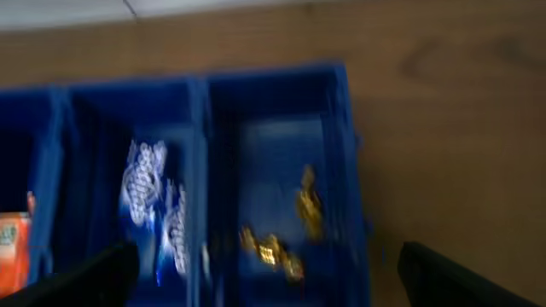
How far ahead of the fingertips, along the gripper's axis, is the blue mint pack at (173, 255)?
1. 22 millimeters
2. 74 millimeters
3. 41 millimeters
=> 2. 74 millimeters
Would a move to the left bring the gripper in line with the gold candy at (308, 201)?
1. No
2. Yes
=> 1. No
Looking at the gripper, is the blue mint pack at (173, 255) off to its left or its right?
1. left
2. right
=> 1. left
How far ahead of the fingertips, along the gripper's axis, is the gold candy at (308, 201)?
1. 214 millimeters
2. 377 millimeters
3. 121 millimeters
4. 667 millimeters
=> 3. 121 millimeters
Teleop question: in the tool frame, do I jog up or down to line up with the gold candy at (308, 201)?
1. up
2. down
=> 2. down
